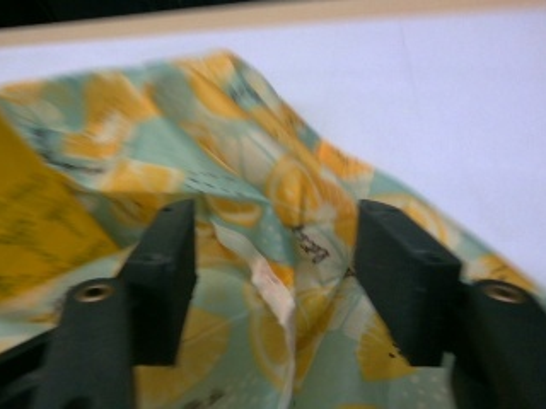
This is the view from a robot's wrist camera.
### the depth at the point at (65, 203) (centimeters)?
12.0 cm

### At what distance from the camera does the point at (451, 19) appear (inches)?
10.5 in

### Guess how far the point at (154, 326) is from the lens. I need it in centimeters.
6.9 cm

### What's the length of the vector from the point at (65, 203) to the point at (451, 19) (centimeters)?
27.5 cm

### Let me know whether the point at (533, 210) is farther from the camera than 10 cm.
yes

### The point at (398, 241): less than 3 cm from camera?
no

